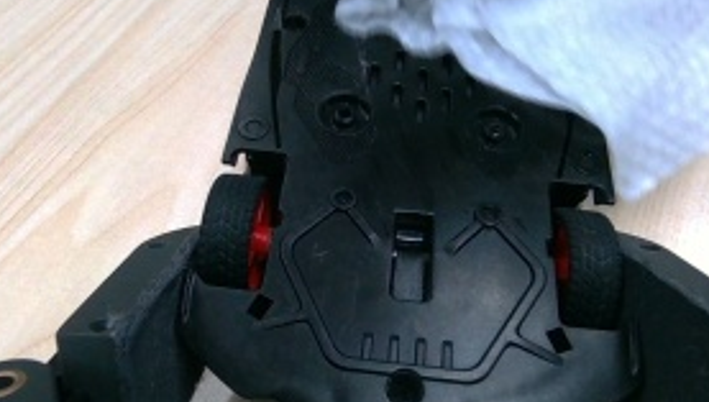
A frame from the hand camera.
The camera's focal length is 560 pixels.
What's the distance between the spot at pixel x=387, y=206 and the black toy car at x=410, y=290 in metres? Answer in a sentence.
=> A string stretched from the spot at pixel x=387, y=206 to the black toy car at x=410, y=290 would measure 0.013 m.
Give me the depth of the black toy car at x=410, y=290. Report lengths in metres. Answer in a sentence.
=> The estimated depth of the black toy car at x=410, y=290 from the camera is 0.076 m.
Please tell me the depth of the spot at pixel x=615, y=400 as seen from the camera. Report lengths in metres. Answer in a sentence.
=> The depth of the spot at pixel x=615, y=400 is 0.072 m.
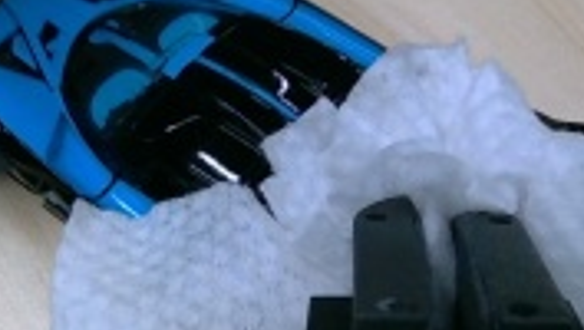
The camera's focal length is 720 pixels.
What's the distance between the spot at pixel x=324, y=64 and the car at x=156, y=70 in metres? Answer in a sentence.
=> A string stretched from the spot at pixel x=324, y=64 to the car at x=156, y=70 would measure 0.034 m.
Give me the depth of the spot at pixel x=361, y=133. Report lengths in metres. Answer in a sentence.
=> The estimated depth of the spot at pixel x=361, y=133 from the camera is 0.116 m.
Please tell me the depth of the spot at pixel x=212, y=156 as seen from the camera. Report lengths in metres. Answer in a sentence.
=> The depth of the spot at pixel x=212, y=156 is 0.137 m.
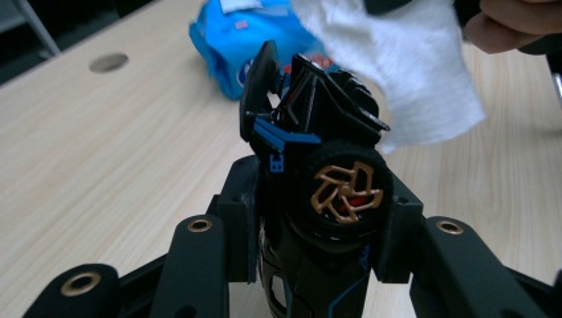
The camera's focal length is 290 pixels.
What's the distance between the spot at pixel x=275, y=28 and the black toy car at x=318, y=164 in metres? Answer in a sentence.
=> A string stretched from the spot at pixel x=275, y=28 to the black toy car at x=318, y=164 would measure 0.242 m.
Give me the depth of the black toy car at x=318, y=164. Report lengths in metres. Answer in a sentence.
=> The estimated depth of the black toy car at x=318, y=164 from the camera is 0.074 m.
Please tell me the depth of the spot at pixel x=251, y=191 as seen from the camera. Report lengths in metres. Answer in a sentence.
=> The depth of the spot at pixel x=251, y=191 is 0.080 m.
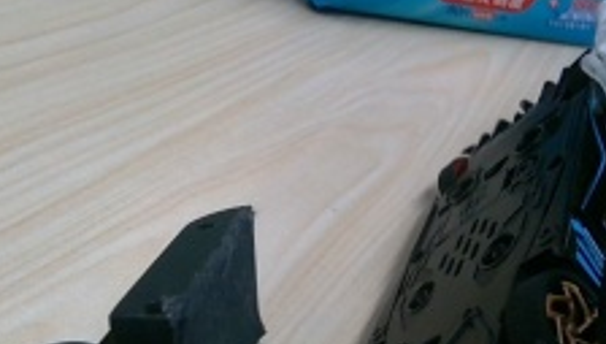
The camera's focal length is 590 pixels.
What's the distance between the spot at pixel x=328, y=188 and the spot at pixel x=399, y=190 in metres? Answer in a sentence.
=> A string stretched from the spot at pixel x=328, y=188 to the spot at pixel x=399, y=190 would measure 0.026 m.
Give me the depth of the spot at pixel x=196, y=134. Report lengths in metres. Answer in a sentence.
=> The estimated depth of the spot at pixel x=196, y=134 from the camera is 0.219 m.
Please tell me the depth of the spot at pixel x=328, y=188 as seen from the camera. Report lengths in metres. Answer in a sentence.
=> The depth of the spot at pixel x=328, y=188 is 0.209 m.
